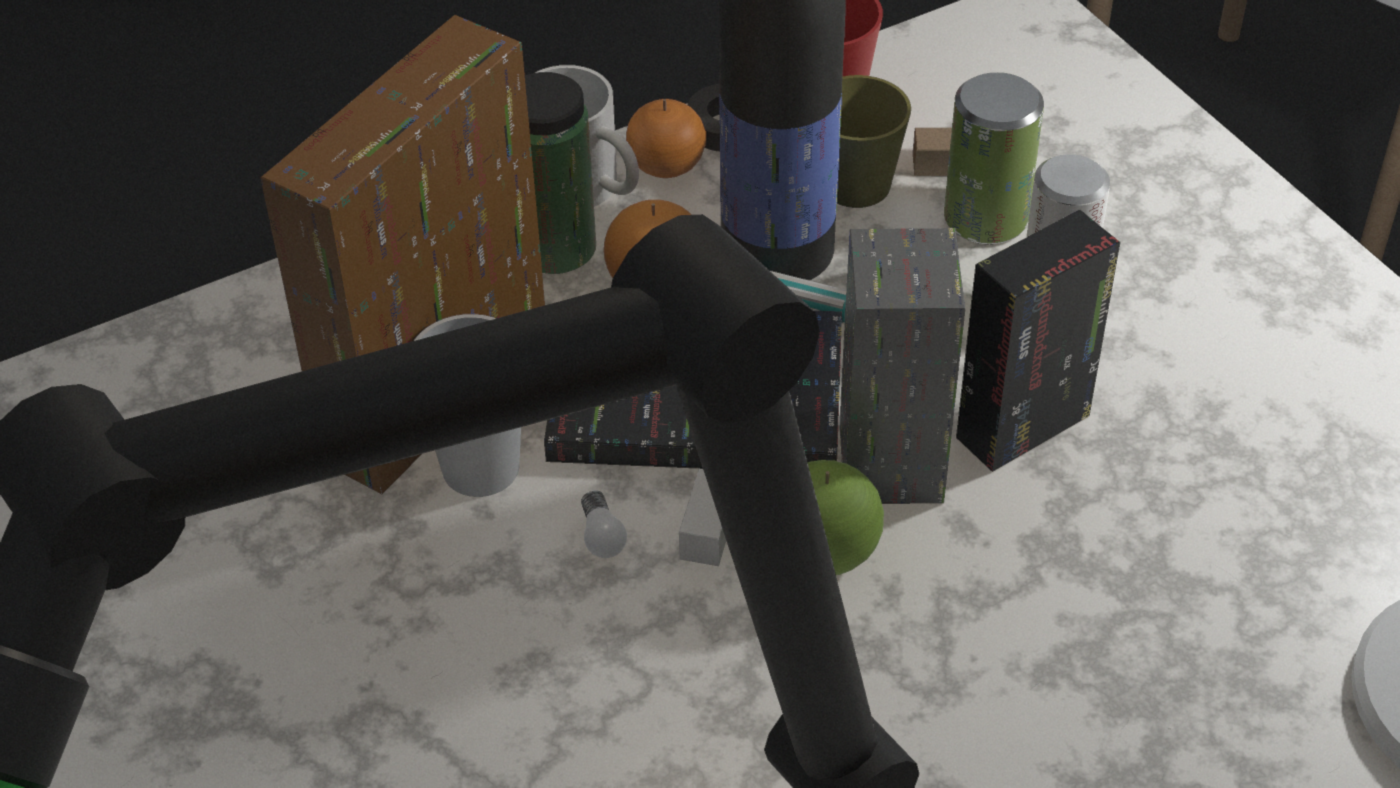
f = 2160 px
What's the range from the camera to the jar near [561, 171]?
about 1.57 m

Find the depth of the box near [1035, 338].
about 1.43 m

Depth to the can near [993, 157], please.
about 1.60 m

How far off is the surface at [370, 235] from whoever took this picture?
about 1.35 m

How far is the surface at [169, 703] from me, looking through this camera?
about 1.38 m

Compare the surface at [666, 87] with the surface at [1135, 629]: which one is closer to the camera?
the surface at [1135, 629]

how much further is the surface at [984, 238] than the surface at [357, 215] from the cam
about 0.32 m

